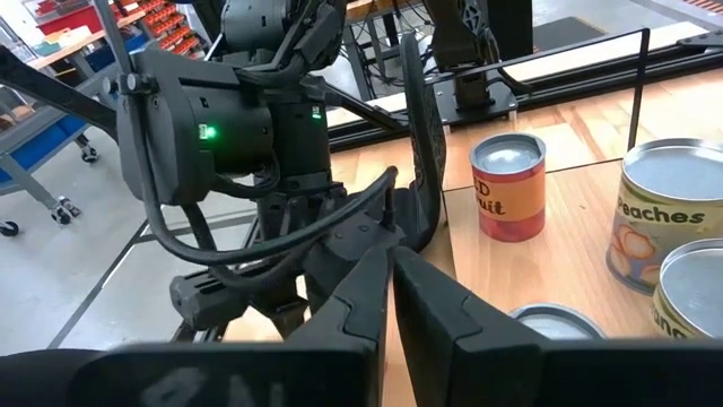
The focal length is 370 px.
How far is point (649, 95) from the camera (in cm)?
53.8
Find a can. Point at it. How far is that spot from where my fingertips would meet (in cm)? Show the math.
Where the fingertips would meet: at (395, 265), depth ≈ 10.9 cm
Can: at (508, 156), depth ≈ 32.9 cm
Ahead = object depth - fingertip depth = 32.9 - 10.9 = 22.0 cm
Right of the fingertips ≈ 12.5 cm
Down from the fingertips ≈ -6.1 cm
Total distance = √(ahead² + right² + down²) = √(22.0² + 12.5² + (-6.1)²) = 26.0 cm
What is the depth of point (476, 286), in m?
0.329
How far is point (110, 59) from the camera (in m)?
3.735
